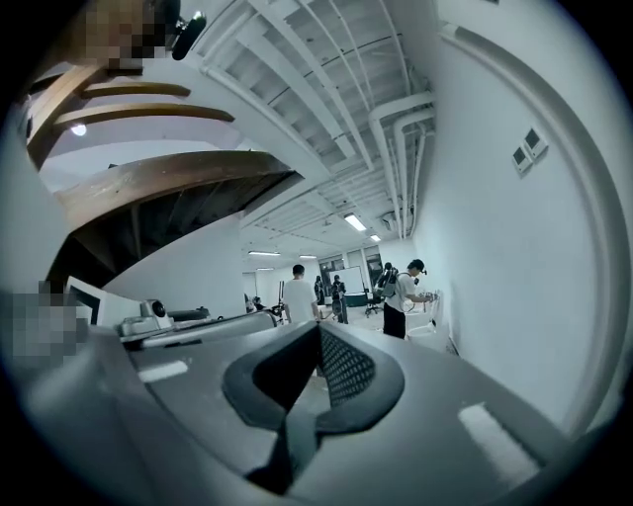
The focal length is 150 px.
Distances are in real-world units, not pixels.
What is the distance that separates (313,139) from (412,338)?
9.219ft

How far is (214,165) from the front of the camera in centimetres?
67.5

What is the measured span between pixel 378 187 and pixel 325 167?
4.182 feet

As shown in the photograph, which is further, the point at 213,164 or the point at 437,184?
the point at 437,184

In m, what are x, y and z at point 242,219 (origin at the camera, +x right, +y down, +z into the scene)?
(-1.247, -0.451, 2.254)

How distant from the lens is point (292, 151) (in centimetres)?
118.3

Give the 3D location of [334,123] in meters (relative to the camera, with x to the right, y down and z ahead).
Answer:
(0.115, -0.929, 0.919)

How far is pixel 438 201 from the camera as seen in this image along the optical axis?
142.5 cm

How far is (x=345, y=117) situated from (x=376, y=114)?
212 mm

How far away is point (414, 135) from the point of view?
41.84 inches

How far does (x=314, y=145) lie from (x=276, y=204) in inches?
37.76

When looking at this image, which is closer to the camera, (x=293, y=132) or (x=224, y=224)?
(x=293, y=132)

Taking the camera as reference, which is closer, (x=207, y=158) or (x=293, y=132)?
(x=207, y=158)

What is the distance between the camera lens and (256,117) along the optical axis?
2.579 feet

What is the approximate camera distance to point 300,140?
1.121 m

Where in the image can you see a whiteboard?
(348,278)

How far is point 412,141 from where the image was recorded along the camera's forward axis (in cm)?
115.3

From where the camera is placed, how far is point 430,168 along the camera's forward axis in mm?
1304
